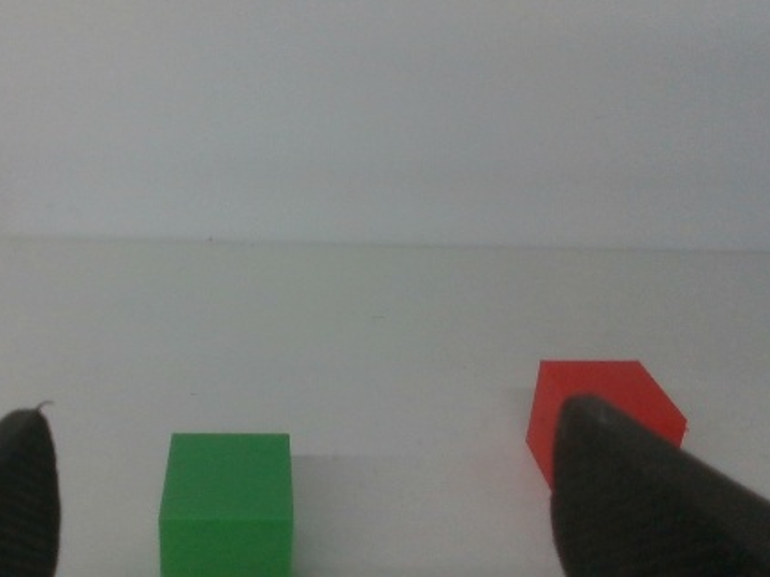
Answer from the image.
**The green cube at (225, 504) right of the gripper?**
No

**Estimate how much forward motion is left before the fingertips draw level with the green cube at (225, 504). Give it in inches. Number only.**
5.9

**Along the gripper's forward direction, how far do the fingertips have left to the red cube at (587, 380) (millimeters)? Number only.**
238

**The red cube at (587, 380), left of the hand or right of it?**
right

